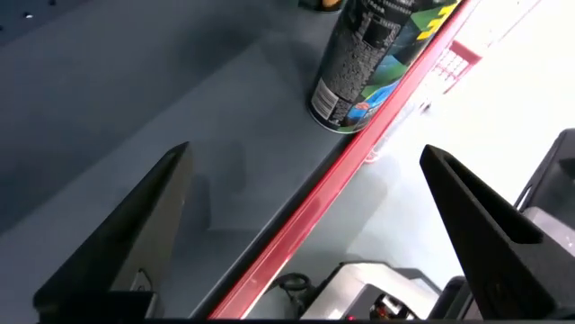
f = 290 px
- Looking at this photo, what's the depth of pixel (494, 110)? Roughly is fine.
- Estimated at 66 inches.
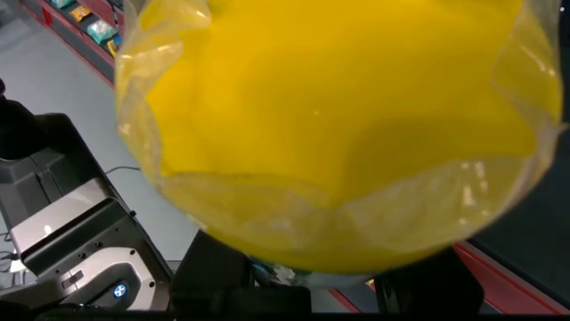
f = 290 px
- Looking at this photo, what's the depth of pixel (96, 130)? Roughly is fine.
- Estimated at 68 inches.
